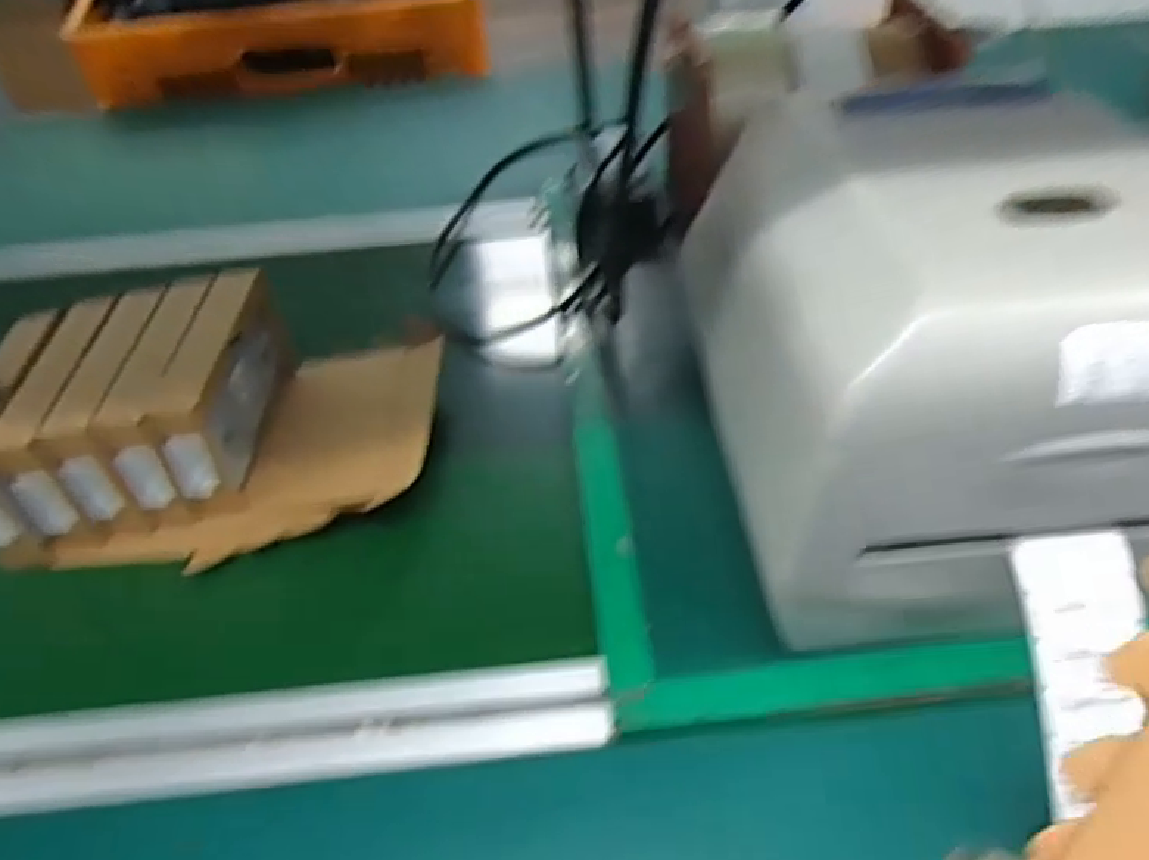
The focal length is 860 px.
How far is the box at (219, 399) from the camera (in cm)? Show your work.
Opposite edges: (264, 276), (176, 487)
Real size ≈ 13.5 cm
Apparent size = √((264 − 176)² + (487 − 276)²) = 229 px
Distance = focal length × real size / apparent size = 860 × 13.5 / 229 = 50.7 cm
